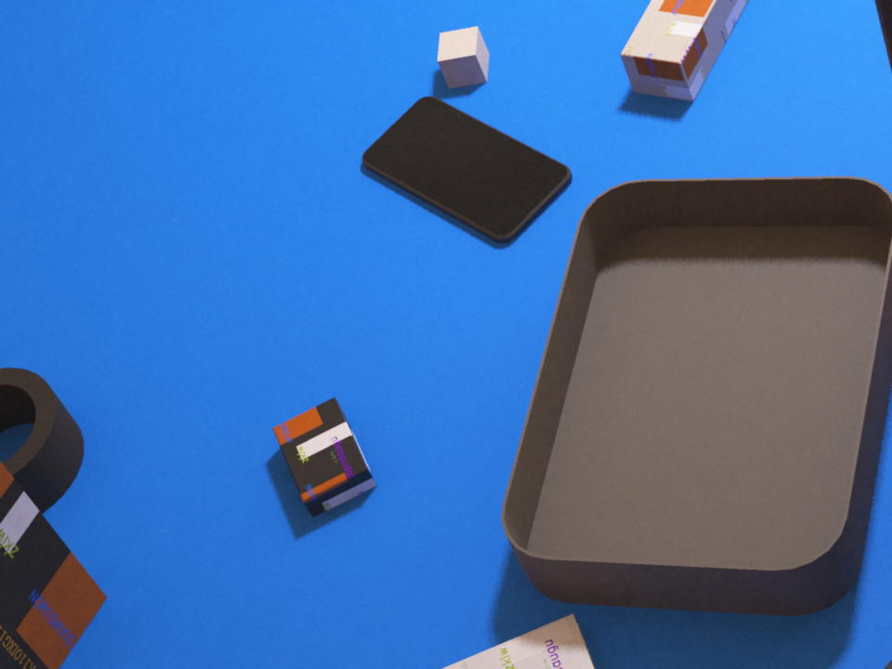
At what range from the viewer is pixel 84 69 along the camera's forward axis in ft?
6.325

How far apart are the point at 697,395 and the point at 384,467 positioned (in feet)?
0.710

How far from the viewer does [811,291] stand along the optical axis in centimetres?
154.9

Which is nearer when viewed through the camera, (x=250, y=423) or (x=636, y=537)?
(x=636, y=537)

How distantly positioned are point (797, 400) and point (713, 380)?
2.37 inches

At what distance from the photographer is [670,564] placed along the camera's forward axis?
1392mm

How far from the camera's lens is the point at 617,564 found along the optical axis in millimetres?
1405

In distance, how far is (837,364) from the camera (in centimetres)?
150.6

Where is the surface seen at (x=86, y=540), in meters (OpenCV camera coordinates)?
(-0.248, 0.142, 1.613)

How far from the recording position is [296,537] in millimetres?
1558

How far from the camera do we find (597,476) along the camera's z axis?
1509 mm

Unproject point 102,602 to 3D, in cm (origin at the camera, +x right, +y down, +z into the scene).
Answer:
(-23.1, 18.0, 157.2)

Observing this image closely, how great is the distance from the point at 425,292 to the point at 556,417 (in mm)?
170

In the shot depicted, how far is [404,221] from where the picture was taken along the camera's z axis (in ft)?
5.602

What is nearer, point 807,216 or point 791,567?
point 791,567

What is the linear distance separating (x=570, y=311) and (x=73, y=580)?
1.229 ft

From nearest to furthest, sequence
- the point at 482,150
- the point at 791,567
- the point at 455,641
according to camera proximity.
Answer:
the point at 791,567, the point at 455,641, the point at 482,150
